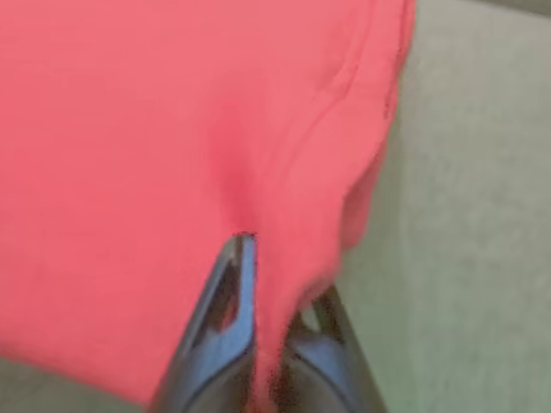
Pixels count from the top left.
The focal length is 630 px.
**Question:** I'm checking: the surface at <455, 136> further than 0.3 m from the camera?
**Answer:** No

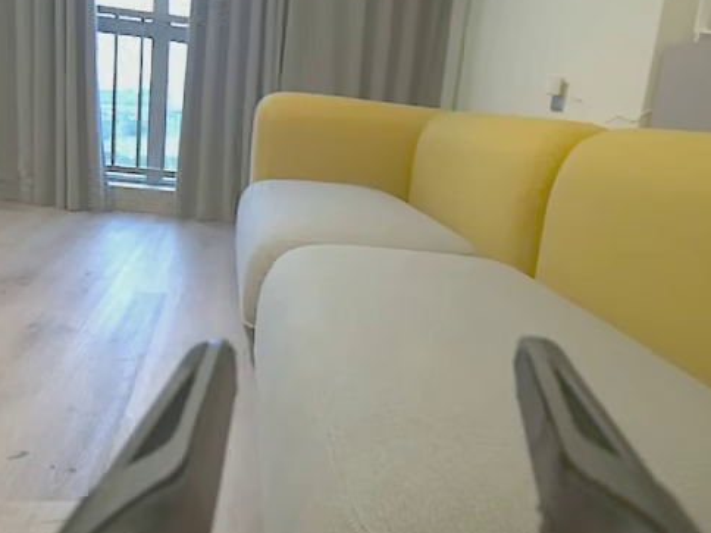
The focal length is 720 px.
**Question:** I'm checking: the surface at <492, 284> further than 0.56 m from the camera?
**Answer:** Yes

